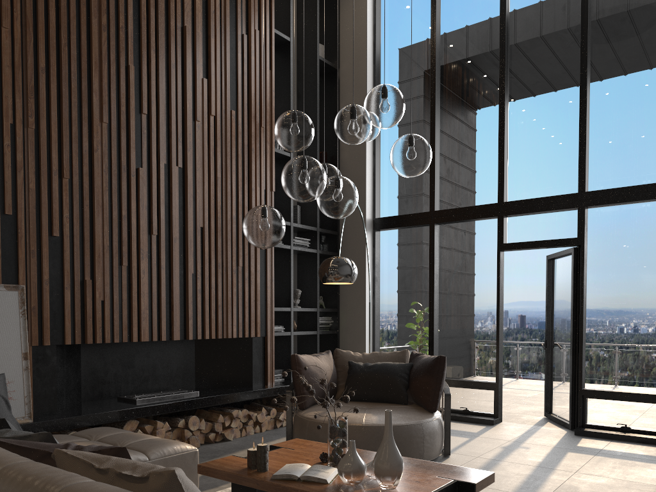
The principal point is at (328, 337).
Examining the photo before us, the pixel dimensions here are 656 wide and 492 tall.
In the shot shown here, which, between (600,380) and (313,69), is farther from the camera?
(313,69)

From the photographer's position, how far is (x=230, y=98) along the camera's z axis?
572 cm

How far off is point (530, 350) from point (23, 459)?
10.4m

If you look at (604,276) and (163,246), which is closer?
(163,246)

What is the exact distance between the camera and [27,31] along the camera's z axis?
4097mm

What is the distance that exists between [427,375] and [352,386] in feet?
2.58

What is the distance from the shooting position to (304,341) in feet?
24.0

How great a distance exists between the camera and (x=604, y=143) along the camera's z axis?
5.78 m

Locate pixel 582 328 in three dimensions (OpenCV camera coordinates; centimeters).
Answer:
(266, -9, 586)

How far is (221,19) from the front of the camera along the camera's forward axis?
18.3 feet

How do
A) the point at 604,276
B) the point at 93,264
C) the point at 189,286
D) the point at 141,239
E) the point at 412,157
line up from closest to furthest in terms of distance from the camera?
the point at 412,157, the point at 93,264, the point at 141,239, the point at 189,286, the point at 604,276

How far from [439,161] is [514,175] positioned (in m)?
0.97

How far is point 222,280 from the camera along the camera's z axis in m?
5.69

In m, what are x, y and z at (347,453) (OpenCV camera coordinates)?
(0.10, 0.60, 2.90)

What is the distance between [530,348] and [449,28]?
6176 mm

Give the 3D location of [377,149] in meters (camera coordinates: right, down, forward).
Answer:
(0.65, -2.47, 7.37)

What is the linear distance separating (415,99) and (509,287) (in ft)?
59.1

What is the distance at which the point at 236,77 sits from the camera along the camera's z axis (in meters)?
5.77

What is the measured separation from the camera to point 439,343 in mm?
6967

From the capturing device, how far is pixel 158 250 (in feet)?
16.6

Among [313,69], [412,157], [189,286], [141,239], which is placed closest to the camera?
[412,157]

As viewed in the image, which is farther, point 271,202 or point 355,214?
point 355,214

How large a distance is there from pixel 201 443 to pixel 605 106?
5296 mm
